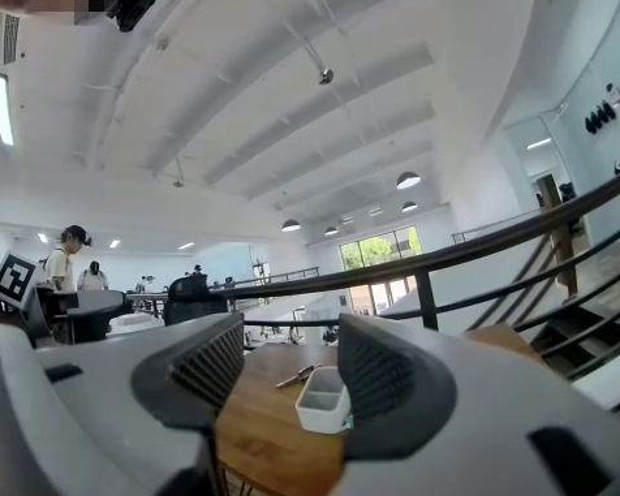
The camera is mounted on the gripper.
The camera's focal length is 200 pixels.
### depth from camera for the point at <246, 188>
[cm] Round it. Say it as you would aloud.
five hundred fifty-six centimetres

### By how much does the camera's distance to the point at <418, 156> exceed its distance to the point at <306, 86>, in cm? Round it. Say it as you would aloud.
two hundred twenty-one centimetres

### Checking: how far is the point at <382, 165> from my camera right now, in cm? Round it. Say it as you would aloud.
five hundred fifteen centimetres

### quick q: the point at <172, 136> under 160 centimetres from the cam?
no

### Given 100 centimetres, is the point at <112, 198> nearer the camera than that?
no

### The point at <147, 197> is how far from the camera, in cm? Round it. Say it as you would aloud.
three hundred fifty-seven centimetres

